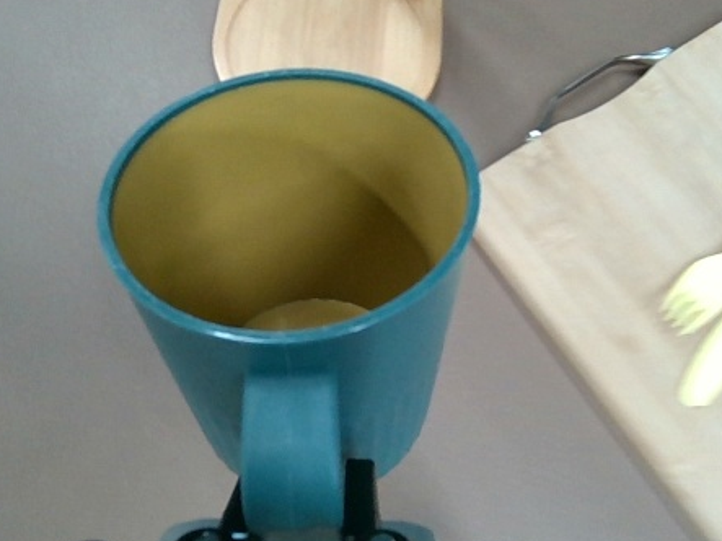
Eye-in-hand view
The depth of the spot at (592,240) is 0.347m.
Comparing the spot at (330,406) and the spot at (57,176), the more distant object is the spot at (57,176).
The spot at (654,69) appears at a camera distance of 0.383m.
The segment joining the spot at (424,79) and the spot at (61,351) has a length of 0.256m.
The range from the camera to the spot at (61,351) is 0.327m.
